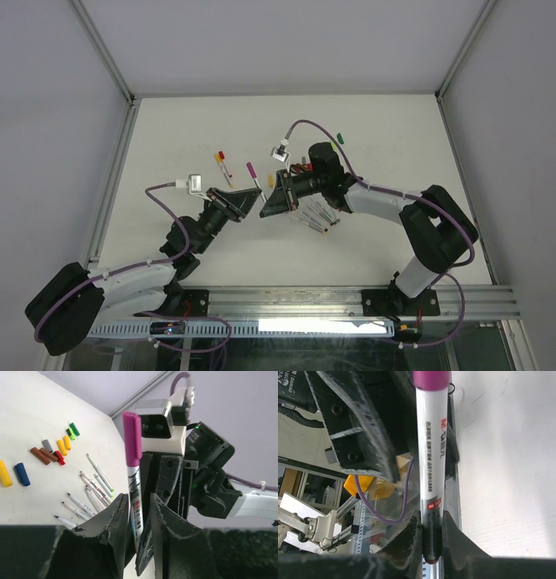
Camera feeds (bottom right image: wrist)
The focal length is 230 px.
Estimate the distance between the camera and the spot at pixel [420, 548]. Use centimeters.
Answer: 8.2
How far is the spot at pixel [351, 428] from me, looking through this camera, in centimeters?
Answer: 15.1
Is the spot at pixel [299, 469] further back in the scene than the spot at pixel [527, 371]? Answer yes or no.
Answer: Yes.
